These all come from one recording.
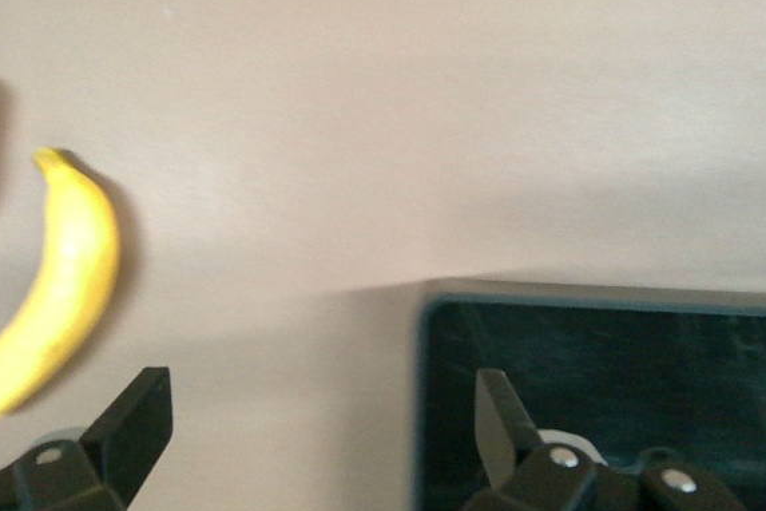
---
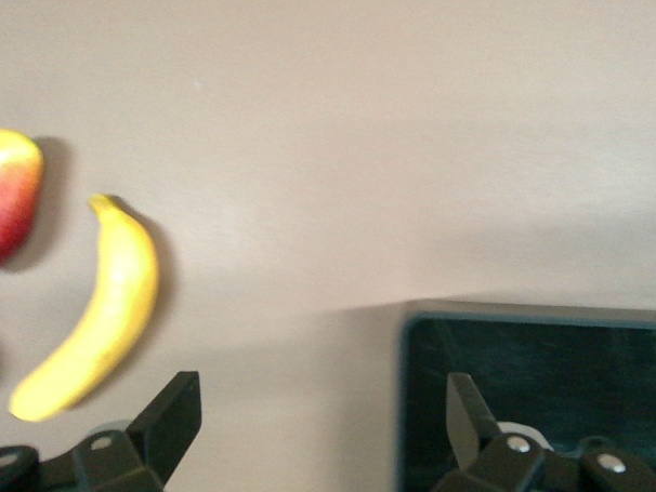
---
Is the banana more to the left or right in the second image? Left.
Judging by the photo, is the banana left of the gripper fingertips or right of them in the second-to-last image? Left.
